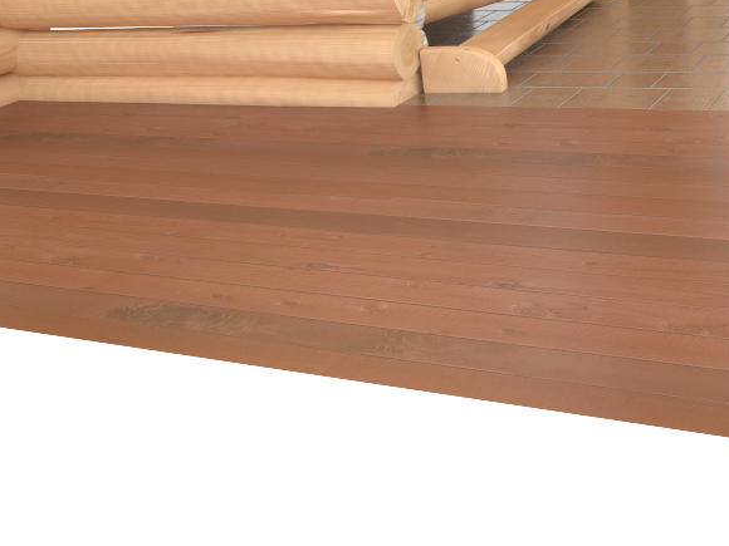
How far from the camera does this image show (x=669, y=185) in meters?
4.66

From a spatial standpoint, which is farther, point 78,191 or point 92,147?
point 92,147

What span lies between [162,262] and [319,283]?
0.78m

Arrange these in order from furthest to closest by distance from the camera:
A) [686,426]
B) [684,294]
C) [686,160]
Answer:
[686,160] → [684,294] → [686,426]

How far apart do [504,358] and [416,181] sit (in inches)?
73.7

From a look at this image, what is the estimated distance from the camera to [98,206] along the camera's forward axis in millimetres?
5434

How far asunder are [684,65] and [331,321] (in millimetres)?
3682

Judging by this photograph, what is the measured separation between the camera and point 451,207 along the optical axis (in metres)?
4.76

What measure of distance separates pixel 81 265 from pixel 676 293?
2.44m

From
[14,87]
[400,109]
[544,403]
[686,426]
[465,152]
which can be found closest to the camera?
[686,426]

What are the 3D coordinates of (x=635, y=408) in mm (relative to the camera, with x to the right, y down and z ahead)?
(744, 373, 3052)

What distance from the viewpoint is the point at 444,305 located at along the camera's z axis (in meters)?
3.85

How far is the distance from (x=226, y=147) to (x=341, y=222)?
1.60 metres

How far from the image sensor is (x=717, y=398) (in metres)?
3.04

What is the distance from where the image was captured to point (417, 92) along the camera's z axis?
22.1ft

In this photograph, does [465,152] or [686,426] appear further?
[465,152]

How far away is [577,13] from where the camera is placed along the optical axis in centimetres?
858

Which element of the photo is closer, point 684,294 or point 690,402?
point 690,402

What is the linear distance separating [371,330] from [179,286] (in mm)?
953

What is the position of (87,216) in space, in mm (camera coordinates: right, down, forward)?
(-1293, -268, 5311)

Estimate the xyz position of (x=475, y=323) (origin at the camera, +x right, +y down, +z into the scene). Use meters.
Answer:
(0.37, 0.17, 3.68)

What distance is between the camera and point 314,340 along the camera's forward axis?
12.2 feet

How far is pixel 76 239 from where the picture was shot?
5.02 m
